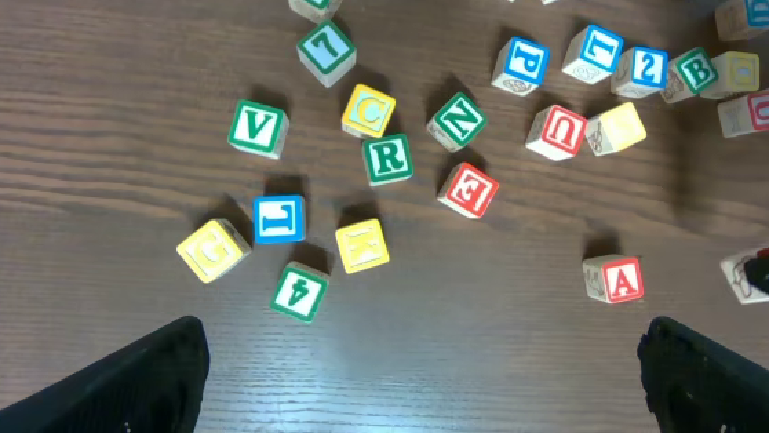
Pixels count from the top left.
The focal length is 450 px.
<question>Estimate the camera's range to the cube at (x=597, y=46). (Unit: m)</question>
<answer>0.338 m</answer>
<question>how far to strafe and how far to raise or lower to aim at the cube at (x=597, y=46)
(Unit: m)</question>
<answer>0.134 m right / 0.018 m up</answer>
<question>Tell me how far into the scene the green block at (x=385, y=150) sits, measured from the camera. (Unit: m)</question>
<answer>0.307 m</answer>
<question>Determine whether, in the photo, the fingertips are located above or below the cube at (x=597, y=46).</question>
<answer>Below</answer>
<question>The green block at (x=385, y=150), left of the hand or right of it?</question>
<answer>Left</answer>
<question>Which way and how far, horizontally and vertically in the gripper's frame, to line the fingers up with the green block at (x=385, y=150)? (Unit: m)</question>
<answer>0.024 m left / 0.042 m down</answer>
